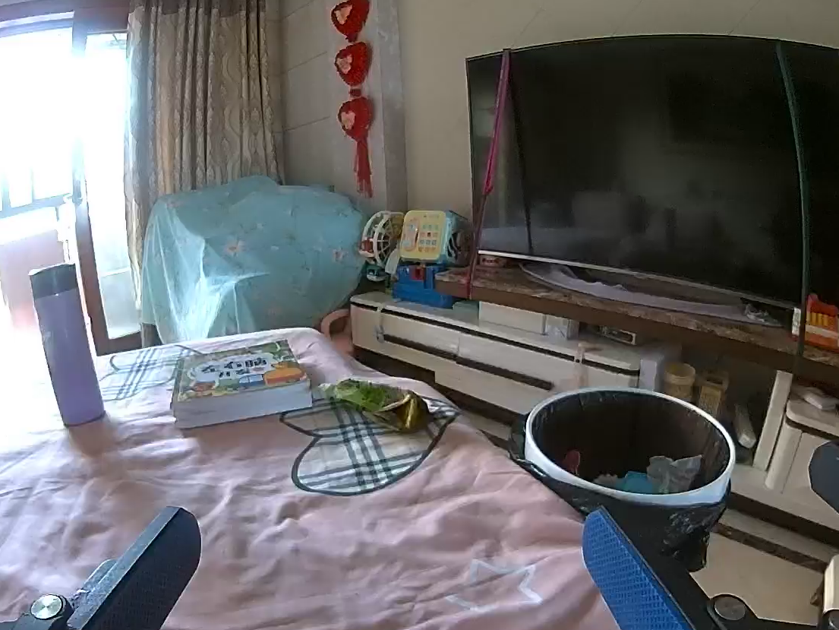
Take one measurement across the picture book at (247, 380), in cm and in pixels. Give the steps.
Actual span ≈ 15.9 cm
Endpoints: (172, 393), (306, 371)
Span in pixels = sqrt((306 - 172)^2 + (393 - 371)^2) = 136 px
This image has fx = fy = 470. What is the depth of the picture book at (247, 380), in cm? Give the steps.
Depth = focal length * actual span / span in pixels = 470 * 15.9 / 136 = 54.9 cm
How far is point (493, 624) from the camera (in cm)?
23.3
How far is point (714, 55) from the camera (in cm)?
78.1
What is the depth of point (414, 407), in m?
0.452
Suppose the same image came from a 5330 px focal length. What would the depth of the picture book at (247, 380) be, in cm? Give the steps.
Depth = focal length * actual span / span in pixels = 5330 * 15.9 / 136 = 623.1 cm
